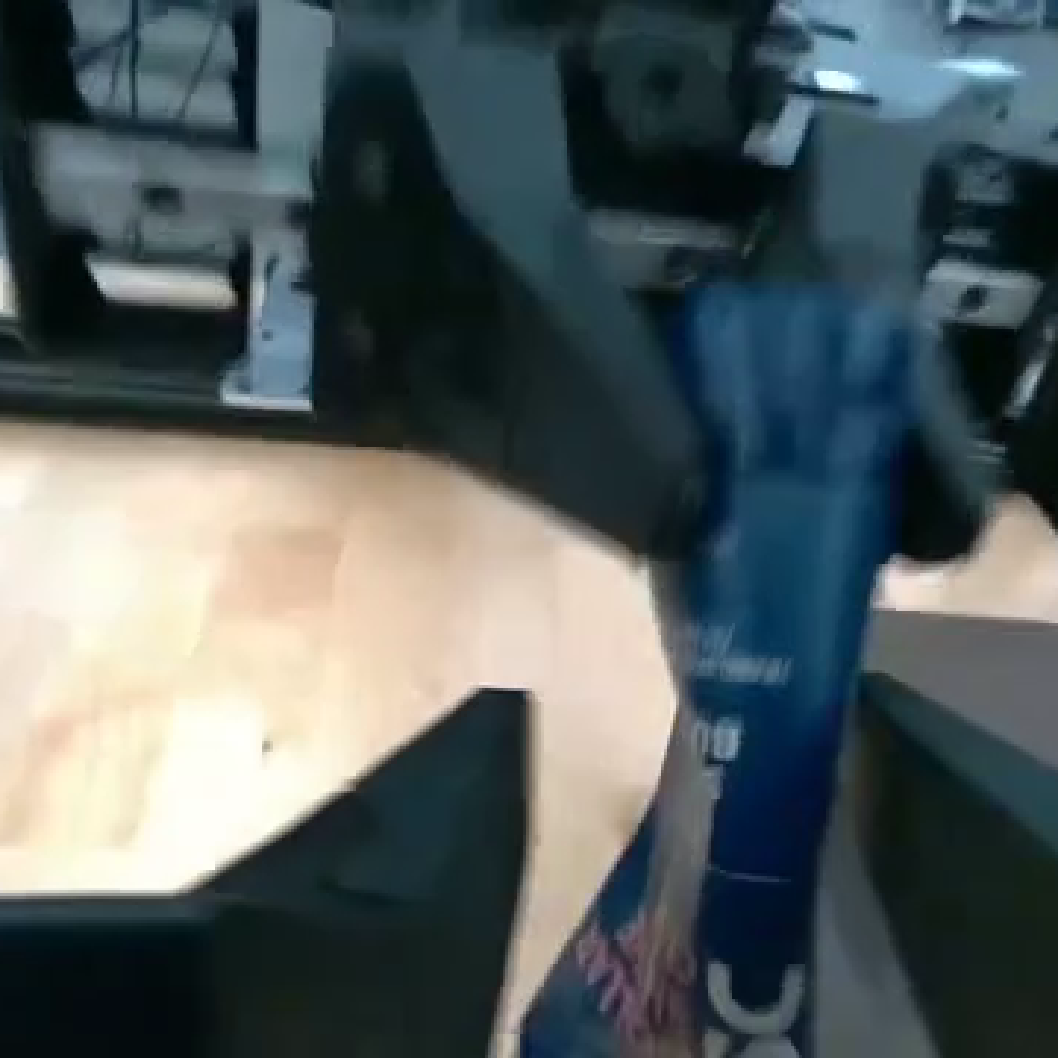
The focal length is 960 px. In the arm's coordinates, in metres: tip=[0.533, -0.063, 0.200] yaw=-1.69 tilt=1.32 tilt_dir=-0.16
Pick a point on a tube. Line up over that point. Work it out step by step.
Tube: at (745, 824)
Where the gripper would land: (687, 705)
Gap right in the picture ≈ 0.003 m
Gap up in the picture ≈ -0.022 m
Picture right, in the arm's axes = (cos(yaw), sin(yaw)) = (cos(-1.69), sin(-1.69)) = (-0.119, -0.993)
Picture up, in the arm's axes = (-sin(yaw), cos(yaw)) = (0.993, -0.119)
Move = gap right * picture right + gap up * picture up = 0.003 * (-0.119, -0.993) + (-0.022) * (0.993, -0.119) = (-0.022, 0.000) m
Target = tip + move = (0.533, -0.063) + (-0.022, 0.000) = (0.511, -0.063) m
Distance to move = sqrt((-0.022)^2 + 0.000^2) = 0.022 m
Lined up to begin with (within 0.02 m)? 0.022 >= 0.02, so no
